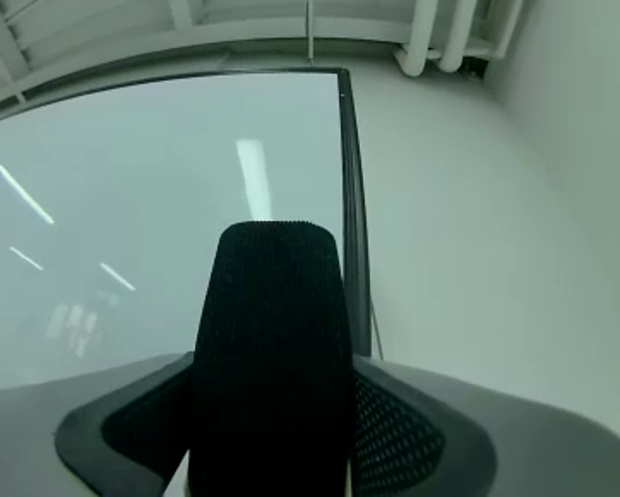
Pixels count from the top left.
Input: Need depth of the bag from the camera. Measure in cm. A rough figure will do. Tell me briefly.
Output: I don't see the bag anywhere in the frame.
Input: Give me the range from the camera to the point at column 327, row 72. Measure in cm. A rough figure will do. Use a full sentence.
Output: Relative to the camera, the point at column 327, row 72 sits at a depth of 38 cm.
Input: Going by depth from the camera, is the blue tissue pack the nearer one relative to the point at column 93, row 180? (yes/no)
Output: I don't see any blue tissue pack in this image.
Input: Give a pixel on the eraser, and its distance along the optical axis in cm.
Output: column 273, row 345, 9 cm
